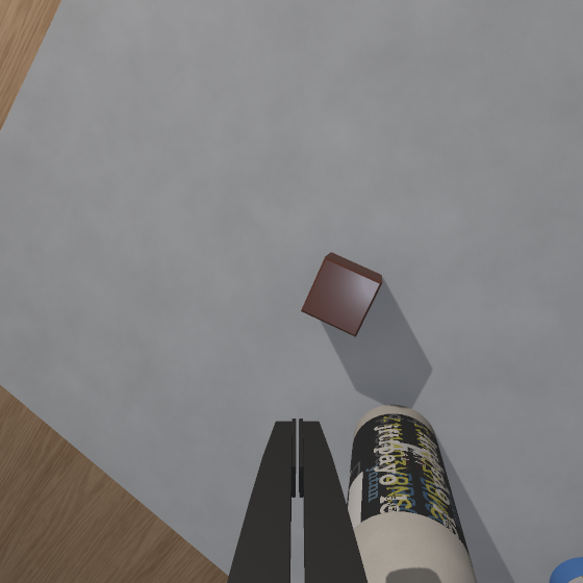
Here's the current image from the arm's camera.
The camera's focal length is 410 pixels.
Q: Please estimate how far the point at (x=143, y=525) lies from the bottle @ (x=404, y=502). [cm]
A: 159.9cm.
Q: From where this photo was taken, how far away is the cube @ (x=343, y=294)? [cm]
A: 26.0cm.
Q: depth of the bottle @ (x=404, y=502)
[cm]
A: 20.0cm.
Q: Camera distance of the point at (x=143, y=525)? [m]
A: 1.486m.
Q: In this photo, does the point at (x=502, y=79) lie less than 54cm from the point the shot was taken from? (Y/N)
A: Y.
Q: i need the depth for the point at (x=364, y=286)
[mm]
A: 256mm.
